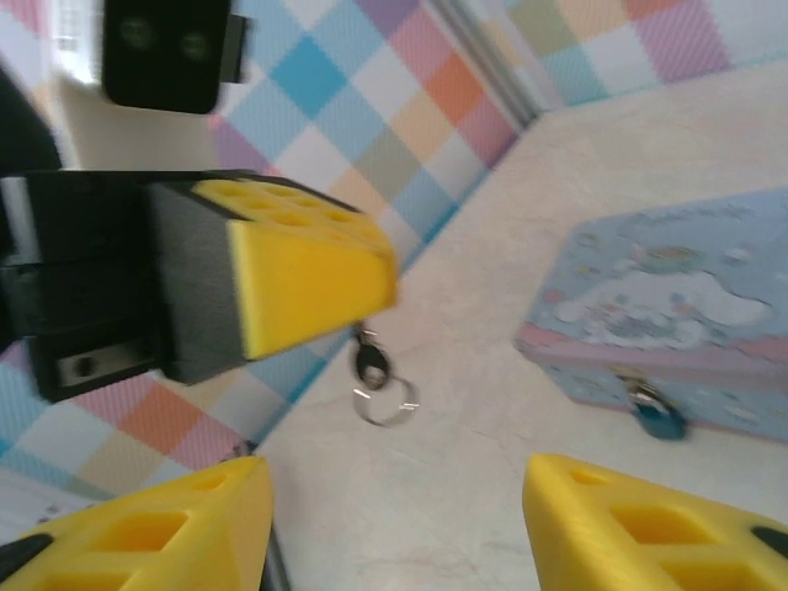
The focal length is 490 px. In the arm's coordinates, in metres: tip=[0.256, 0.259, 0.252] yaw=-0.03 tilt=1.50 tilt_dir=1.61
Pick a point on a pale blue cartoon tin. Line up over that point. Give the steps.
Pale blue cartoon tin: at (669, 296)
Going straight down, the gripper lands: below the image
Offset right in the image ~ 0.080 m
Offset up in the image ~ 0.183 m
Image right, in the arm's axes = (cos(yaw), sin(yaw)) = (cos(-0.03), sin(-0.03)) = (1.000, -0.030)
Image up, in the arm's axes = (-sin(yaw), cos(yaw)) = (0.030, 1.000)
Move = offset right * image right + offset up * image up = 0.080 * (1.000, -0.030) + 0.183 * (0.030, 1.000) = (0.085, 0.181) m
Target = tip + move = (0.256, 0.259) + (0.085, 0.181) = (0.341, 0.440) m
Distance to move = sqrt(0.085**2 + 0.181**2) = 0.200 m
Lined up to begin with (within 0.02 m)? 0.200 >= 0.02, so no
